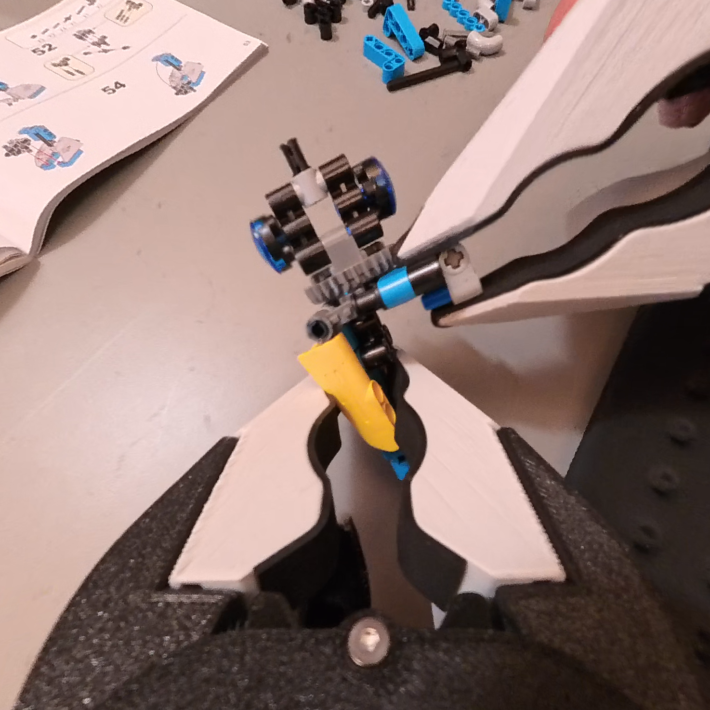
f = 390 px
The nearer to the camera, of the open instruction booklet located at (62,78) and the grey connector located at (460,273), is the grey connector.
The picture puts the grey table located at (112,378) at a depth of 173 mm.
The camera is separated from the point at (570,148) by 81 mm.
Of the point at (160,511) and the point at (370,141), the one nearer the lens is the point at (160,511).
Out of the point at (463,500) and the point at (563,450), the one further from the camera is the point at (563,450).
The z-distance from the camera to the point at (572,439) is 158 mm.
